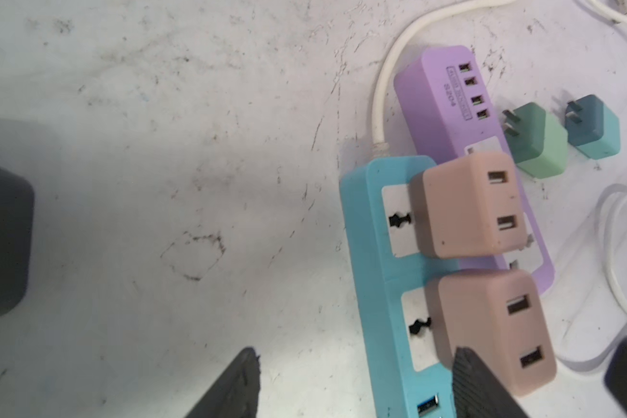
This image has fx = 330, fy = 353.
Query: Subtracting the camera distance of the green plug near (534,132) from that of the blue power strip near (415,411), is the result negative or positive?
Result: negative
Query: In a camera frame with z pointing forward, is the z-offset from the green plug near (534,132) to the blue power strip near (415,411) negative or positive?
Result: negative
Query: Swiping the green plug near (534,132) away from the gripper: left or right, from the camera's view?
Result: right
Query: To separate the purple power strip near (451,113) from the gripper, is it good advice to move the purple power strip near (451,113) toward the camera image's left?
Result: no
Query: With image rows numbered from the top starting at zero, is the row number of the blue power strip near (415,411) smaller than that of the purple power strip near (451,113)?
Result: no
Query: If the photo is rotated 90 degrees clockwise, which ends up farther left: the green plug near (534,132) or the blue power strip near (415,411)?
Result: the blue power strip
